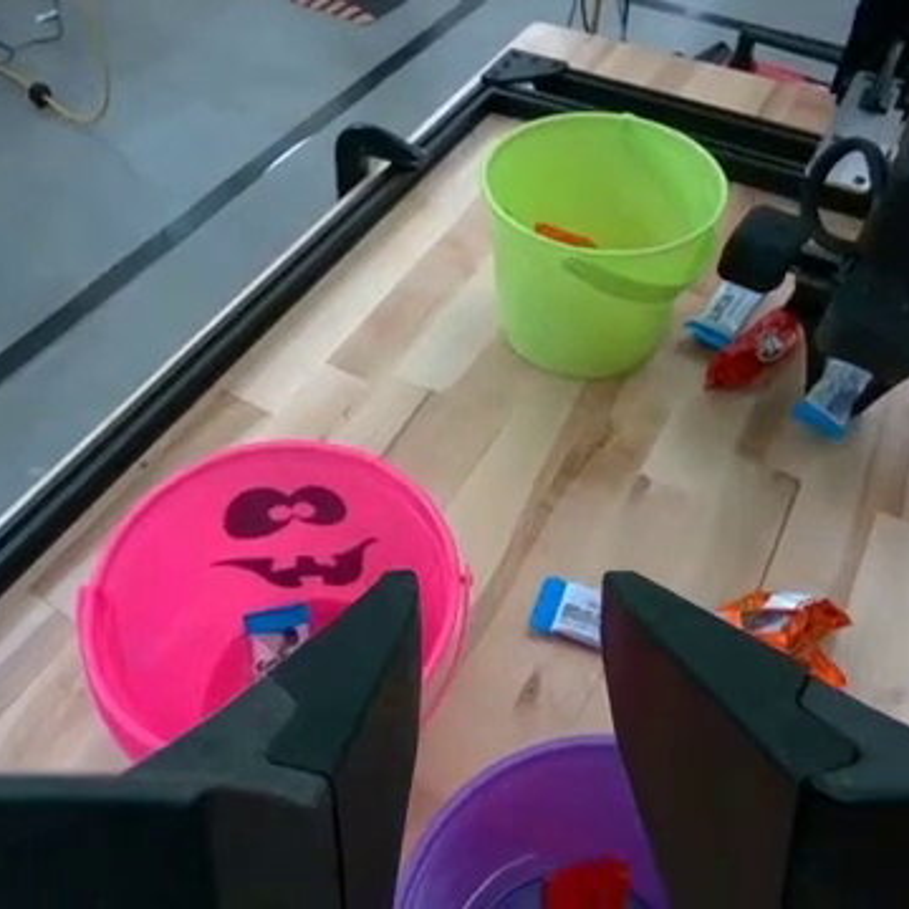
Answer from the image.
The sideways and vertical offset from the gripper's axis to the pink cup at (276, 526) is 4 inches to the left and 4 inches down.
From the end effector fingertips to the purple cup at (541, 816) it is 9 inches.
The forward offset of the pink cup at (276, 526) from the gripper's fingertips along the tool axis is 10 inches.
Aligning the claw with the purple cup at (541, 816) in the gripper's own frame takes 1 inch to the right and 7 inches down.
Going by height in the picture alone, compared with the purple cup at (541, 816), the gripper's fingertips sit higher.
